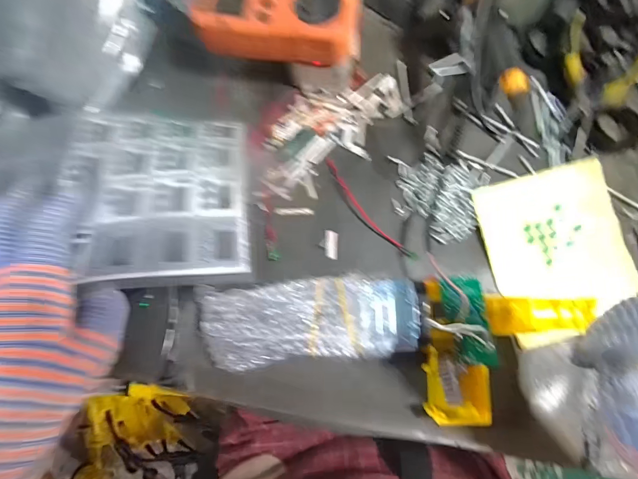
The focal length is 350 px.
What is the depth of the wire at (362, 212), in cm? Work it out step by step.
Endpoints: (325, 160), (410, 258)
True span ≈ 12.3 cm
Apparent span = √((410 − 325)² + (258 − 160)²) = 130 px
Depth = focal length × true span ÷ apparent span = 350 × 12.3 ÷ 130 = 33.1 cm
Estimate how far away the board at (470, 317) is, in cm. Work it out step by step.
Endpoints: (456, 276), (477, 364)
True span ≈ 7.5 cm
Apparent span = √((477 − 456)² + (364 − 276)²) = 90 px
Depth = focal length × true span ÷ apparent span = 350 × 7.5 ÷ 90 = 29.2 cm
